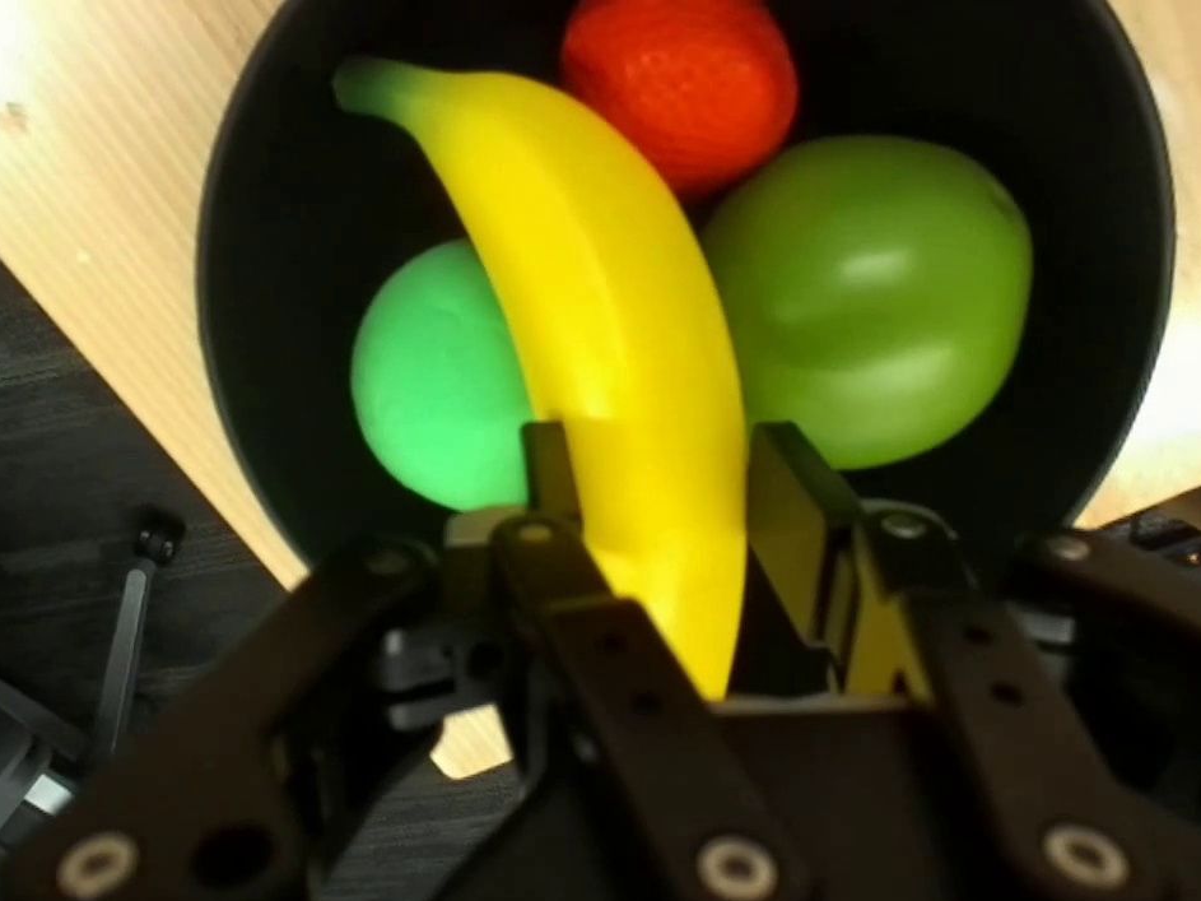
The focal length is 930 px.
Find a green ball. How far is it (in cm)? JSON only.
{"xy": [866, 240], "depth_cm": 18.7}
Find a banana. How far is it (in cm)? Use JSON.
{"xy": [567, 205], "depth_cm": 15.8}
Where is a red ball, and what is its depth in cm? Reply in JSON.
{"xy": [680, 68], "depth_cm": 19.0}
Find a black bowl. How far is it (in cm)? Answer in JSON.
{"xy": [997, 78], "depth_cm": 18.8}
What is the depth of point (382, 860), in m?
1.62
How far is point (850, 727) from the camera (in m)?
0.09
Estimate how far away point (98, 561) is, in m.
1.26
